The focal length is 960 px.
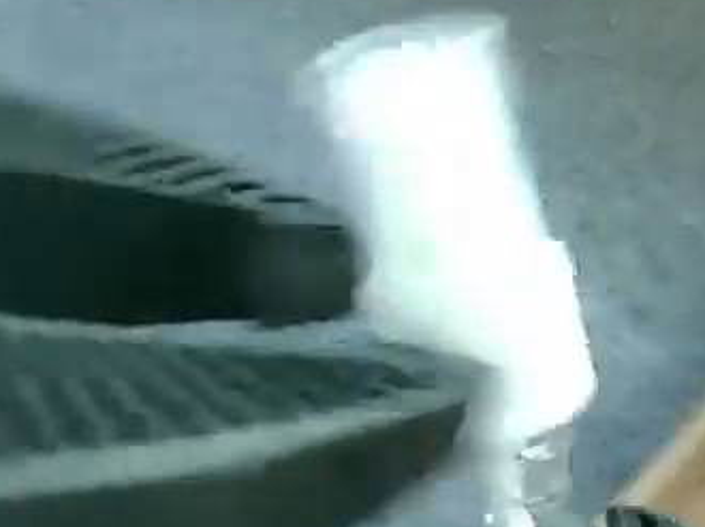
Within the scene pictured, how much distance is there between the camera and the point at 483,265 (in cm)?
9.2

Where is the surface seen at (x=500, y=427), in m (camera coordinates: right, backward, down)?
(0.015, -0.097, 0.017)

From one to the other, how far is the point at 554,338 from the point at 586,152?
0.927 ft

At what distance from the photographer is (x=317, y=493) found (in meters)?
0.073

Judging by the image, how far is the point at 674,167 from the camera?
0.356 meters

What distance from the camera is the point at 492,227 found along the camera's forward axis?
0.092 metres

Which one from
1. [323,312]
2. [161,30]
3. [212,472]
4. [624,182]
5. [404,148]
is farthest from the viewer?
[161,30]

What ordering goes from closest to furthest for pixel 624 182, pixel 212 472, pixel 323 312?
pixel 212 472 < pixel 323 312 < pixel 624 182

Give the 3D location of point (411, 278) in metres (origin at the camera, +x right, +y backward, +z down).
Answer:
(0.006, -0.095, 0.001)

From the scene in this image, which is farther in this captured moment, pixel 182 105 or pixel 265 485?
pixel 182 105

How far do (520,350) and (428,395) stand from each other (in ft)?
0.047

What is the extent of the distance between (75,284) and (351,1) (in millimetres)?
353

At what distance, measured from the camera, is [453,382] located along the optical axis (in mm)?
88

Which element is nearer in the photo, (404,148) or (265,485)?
(265,485)

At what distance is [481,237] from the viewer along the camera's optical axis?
3.60 inches

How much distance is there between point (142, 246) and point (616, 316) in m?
0.228

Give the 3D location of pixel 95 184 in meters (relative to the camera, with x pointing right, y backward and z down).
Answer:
(-0.025, -0.101, -0.008)

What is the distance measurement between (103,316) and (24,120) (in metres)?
0.022

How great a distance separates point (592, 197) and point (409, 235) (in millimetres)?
267

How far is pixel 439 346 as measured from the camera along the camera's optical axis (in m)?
0.095

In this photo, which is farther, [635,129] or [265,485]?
[635,129]

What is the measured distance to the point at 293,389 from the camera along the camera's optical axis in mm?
77

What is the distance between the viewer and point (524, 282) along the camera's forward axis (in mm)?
93
